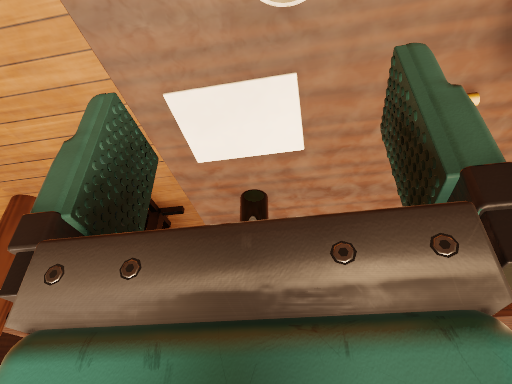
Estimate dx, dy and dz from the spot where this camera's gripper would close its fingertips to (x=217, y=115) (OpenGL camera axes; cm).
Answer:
(-6.7, 10.3, -45.4)

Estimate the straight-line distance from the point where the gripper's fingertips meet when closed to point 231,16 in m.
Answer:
0.38

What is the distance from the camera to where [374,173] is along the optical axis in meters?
0.73

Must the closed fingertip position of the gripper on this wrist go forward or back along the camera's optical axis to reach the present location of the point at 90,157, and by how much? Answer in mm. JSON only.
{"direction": "back", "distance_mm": 26}

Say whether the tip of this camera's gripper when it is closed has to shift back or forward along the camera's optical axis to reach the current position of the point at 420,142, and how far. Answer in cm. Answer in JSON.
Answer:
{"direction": "back", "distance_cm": 3.7}

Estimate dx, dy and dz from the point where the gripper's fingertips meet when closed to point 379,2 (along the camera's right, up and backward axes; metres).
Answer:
(0.159, 0.214, -0.303)

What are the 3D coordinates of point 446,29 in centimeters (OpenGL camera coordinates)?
(26.3, 22.4, -46.1)

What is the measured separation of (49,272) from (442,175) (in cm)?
9.1

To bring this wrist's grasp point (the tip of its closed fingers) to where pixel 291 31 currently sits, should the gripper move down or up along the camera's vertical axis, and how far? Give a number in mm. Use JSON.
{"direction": "up", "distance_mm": 192}

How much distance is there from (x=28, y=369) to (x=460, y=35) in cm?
58.1

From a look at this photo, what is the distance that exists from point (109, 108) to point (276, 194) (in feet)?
2.27

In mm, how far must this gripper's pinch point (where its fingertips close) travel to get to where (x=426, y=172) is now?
66

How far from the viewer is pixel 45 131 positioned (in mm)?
1684

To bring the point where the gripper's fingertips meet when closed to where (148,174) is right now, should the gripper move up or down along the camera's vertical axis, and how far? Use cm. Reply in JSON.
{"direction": "down", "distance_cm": 2.4}

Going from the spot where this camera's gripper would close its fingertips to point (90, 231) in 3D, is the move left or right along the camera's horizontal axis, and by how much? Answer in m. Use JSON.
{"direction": "left", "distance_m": 0.049}

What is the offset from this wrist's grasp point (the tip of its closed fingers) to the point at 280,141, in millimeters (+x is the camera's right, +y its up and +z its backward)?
(47, 66, -509)

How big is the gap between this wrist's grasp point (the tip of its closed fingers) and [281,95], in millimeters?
440

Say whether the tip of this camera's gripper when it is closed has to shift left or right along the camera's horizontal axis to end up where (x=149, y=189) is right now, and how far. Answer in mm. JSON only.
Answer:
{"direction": "left", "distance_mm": 43}

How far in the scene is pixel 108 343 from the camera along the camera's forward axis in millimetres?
61

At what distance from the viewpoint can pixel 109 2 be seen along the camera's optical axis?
1.411 feet
